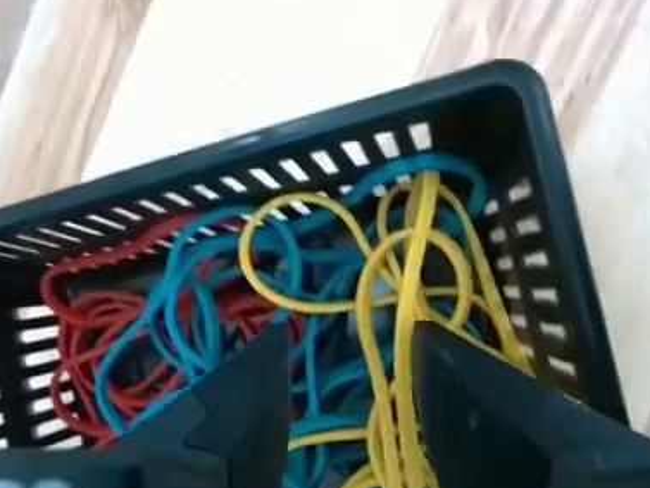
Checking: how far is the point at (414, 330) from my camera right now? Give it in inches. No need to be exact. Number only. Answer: 4
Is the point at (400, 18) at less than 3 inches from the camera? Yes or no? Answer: No.
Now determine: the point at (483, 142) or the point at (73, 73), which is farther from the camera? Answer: point at (73, 73)
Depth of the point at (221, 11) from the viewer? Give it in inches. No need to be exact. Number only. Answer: 7
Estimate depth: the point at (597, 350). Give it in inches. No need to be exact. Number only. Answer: 4
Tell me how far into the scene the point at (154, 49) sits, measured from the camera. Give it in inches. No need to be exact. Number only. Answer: 7
